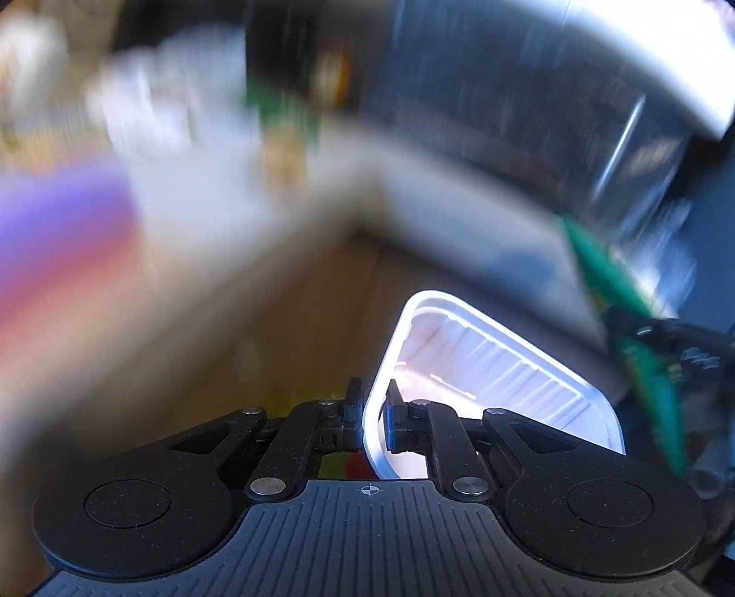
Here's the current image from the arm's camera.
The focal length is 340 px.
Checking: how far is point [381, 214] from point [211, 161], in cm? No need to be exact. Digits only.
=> 18
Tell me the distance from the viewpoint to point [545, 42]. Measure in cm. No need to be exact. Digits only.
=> 28
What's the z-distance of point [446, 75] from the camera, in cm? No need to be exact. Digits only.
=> 35
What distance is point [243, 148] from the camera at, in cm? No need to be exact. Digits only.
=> 21
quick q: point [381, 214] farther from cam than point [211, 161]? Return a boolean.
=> true
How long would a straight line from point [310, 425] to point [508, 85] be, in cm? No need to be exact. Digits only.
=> 43
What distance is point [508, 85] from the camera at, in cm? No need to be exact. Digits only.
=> 33
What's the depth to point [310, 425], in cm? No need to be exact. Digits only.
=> 9
